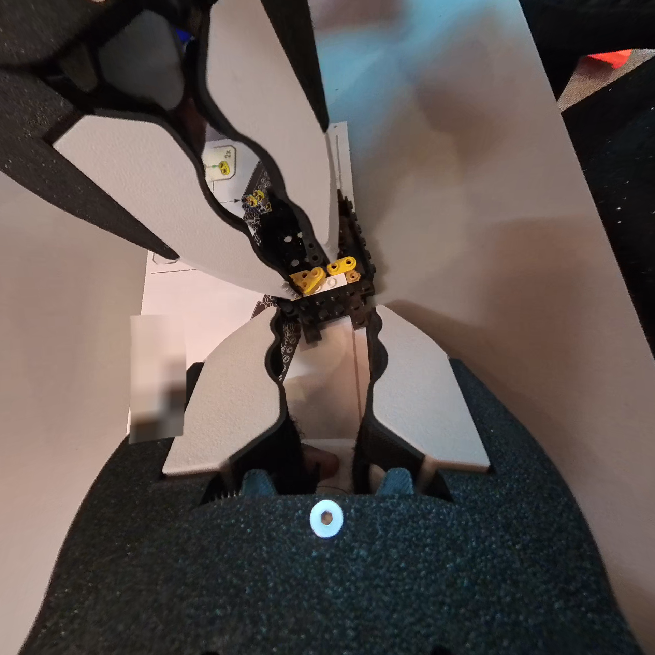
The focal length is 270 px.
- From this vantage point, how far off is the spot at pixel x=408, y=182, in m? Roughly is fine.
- 0.17 metres
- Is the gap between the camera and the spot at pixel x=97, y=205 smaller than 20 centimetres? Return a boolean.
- True
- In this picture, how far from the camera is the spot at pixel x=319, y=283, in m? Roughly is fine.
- 0.14 metres
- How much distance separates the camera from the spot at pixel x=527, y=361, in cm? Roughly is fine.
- 13 centimetres
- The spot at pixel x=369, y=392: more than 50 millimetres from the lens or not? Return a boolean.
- True
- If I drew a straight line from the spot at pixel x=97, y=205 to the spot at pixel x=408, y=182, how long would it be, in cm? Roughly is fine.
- 15 centimetres
